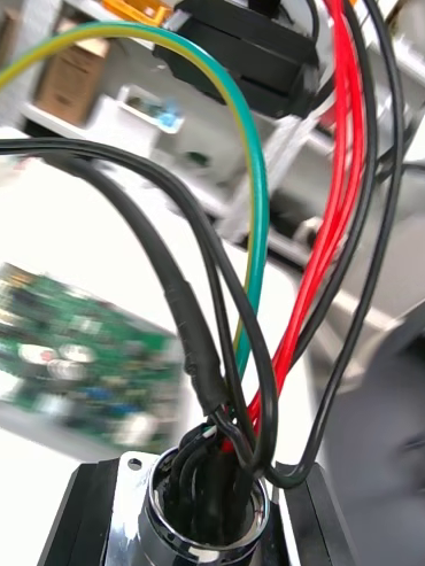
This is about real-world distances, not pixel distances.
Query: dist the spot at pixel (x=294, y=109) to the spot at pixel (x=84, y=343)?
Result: 0.256m
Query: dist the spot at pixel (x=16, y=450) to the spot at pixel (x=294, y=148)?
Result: 2.003m
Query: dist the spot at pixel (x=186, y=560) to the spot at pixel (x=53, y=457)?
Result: 0.293m
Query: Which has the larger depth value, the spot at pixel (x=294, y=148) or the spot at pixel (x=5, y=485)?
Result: The spot at pixel (x=294, y=148)
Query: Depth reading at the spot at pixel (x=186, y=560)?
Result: 0.082m
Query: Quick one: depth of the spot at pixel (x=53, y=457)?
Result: 0.338m
